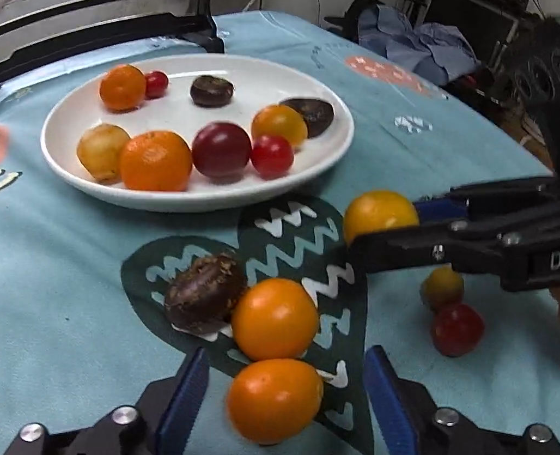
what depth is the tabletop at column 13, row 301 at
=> ~14.1 cm
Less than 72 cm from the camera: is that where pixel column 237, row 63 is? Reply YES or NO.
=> YES
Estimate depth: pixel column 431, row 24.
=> ~111.6 cm
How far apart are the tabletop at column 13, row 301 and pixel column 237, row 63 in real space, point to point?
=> ~31.7 cm
